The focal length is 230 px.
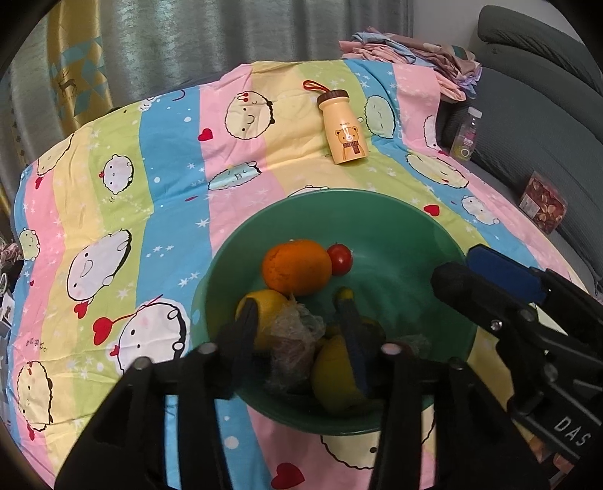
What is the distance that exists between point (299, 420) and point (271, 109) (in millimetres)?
450

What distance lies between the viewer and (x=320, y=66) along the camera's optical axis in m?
0.392

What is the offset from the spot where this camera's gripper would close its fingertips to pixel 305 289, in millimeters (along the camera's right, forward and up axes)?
(3, 73, -4)

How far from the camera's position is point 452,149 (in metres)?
0.510

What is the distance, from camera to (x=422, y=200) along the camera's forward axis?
1.098 feet

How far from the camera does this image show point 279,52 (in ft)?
2.129

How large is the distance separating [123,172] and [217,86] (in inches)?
9.59

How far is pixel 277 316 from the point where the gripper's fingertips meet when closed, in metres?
0.041

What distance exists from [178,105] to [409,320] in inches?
19.55

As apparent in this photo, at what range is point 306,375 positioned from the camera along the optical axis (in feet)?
0.473

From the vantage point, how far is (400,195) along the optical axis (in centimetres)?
34.3

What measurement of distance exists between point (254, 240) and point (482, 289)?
0.180m

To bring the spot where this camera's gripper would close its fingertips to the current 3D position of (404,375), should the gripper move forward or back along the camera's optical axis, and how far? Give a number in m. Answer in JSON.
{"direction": "back", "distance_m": 0.070}

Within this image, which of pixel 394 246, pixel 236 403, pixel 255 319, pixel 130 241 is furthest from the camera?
pixel 130 241

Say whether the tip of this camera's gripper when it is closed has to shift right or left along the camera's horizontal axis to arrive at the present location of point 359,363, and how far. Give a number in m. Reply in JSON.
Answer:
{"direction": "right", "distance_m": 0.021}

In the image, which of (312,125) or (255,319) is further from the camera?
(312,125)

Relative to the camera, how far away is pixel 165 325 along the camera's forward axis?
21.1 centimetres

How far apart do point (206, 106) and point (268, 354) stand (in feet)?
1.368

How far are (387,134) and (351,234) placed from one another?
0.379 meters

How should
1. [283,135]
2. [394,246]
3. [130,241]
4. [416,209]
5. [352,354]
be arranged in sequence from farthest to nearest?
[283,135] > [130,241] > [394,246] > [416,209] > [352,354]

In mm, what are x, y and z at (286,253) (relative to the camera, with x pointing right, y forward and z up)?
(-14, 200, -6)

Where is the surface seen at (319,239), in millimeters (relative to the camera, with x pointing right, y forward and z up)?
(18, 241, 7)

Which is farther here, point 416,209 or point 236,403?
point 416,209

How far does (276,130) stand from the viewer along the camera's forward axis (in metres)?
0.392

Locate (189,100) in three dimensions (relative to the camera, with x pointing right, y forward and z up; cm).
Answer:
(-21.5, 33.8, 27.9)

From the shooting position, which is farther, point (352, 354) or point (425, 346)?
point (425, 346)

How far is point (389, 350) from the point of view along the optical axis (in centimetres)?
7.4
